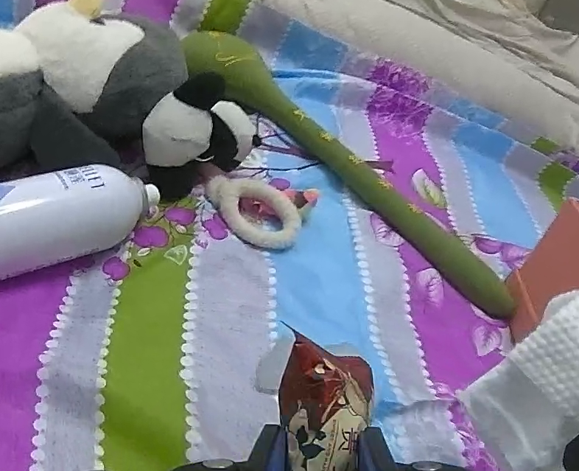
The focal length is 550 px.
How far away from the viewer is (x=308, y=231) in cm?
46.0

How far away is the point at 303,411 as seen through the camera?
150 millimetres

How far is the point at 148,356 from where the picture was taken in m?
0.316

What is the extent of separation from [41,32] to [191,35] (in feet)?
0.803

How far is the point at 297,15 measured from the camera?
2.186 ft

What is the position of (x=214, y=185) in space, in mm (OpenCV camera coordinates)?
(-59, -41, 437)

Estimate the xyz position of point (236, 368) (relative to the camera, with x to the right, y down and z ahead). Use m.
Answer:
(-0.033, 0.080, 0.328)

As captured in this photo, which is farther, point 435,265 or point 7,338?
point 435,265

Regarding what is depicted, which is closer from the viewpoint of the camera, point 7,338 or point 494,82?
point 7,338

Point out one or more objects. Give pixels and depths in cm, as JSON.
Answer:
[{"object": "red snack packet", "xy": [325, 410], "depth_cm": 14.9}]

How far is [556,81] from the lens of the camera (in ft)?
3.103

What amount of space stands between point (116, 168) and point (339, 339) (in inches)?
8.26

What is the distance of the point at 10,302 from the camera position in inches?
12.36

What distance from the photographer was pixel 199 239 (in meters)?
0.396

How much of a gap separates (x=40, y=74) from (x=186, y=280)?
0.192 m

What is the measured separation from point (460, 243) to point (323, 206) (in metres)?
0.126

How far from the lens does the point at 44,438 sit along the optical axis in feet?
0.815

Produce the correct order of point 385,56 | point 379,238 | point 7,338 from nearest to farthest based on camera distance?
point 7,338, point 379,238, point 385,56
